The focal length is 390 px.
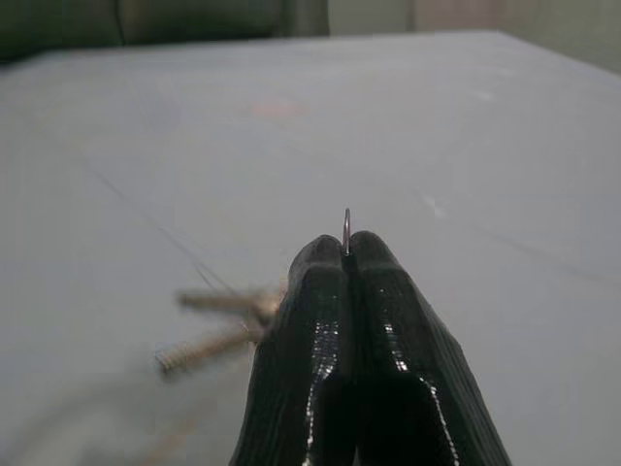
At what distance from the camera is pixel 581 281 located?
6.42 inches

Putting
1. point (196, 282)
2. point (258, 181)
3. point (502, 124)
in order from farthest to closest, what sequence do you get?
point (502, 124)
point (258, 181)
point (196, 282)

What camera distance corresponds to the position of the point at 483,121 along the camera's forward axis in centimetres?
32.5

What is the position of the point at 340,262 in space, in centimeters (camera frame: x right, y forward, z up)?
(0.6, 8.2, -0.7)

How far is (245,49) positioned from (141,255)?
622 mm

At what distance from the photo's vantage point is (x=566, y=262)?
0.567ft

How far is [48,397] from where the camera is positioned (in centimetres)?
12.4

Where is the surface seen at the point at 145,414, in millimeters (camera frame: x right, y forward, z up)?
(-48, 116, -55)

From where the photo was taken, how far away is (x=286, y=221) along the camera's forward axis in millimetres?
203

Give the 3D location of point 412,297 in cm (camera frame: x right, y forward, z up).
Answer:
(1.8, 6.8, -1.2)

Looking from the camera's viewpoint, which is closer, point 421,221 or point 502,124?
point 421,221

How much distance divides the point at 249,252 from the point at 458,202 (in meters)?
0.118

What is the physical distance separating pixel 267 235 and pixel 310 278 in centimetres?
12.5

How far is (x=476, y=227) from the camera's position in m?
0.197

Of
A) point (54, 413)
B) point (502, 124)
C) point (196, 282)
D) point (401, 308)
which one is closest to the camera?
point (401, 308)

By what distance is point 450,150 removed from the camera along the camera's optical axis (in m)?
0.275

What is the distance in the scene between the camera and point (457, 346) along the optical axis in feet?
0.217

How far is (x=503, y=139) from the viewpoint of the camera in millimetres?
294

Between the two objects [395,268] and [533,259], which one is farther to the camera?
[533,259]

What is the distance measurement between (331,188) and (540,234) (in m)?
0.110

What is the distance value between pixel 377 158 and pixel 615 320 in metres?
0.159

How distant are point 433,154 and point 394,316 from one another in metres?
0.227

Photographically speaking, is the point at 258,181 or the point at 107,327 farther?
the point at 258,181
